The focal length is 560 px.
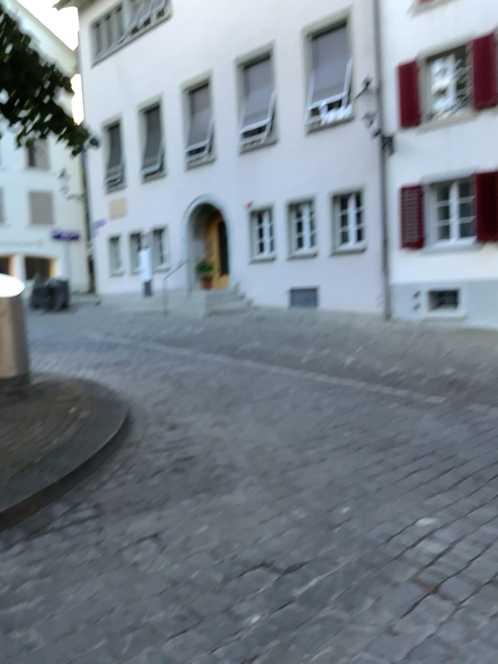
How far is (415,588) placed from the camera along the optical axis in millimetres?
2254

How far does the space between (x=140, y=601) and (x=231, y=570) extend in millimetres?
405

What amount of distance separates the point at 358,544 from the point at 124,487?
1327mm

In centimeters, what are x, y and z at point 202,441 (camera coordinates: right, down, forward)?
(-33, 84, 403)

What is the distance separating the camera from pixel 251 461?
364 cm

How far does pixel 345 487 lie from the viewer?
3.27m

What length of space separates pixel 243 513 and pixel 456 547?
3.39ft

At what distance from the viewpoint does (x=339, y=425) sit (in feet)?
15.0

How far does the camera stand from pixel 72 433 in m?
3.85

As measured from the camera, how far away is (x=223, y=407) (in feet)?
16.3

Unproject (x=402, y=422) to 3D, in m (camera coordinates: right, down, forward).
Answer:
(1.30, 0.83, 4.72)

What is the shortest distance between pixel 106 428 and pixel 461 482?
7.93 ft

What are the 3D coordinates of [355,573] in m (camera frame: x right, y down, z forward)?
(0.45, 1.05, 2.36)

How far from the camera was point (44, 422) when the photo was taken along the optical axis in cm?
415

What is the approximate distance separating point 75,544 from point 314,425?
240 cm

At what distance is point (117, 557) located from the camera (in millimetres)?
2428

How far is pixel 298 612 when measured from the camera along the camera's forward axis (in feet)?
6.89

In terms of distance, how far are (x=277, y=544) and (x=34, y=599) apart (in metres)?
1.05
